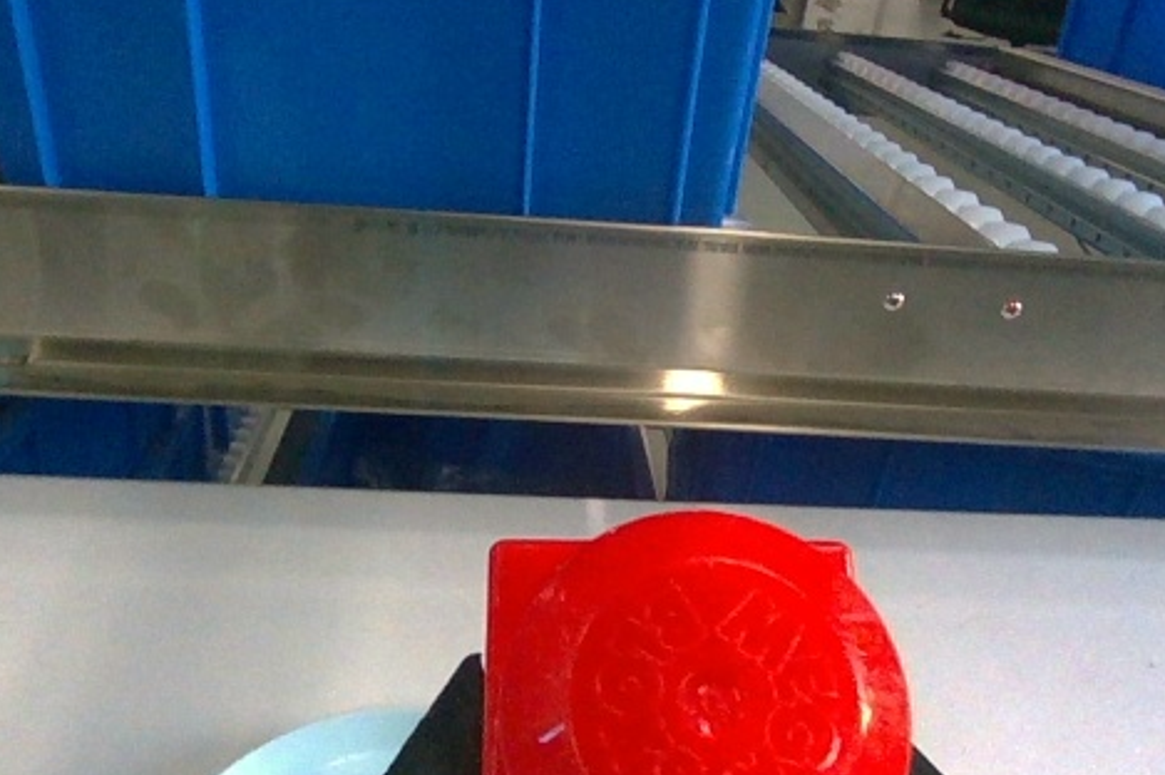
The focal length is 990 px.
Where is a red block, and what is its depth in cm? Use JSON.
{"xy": [696, 699], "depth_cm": 6.7}
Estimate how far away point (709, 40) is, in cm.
40.2
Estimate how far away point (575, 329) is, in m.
0.455
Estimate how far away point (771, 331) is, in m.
0.461
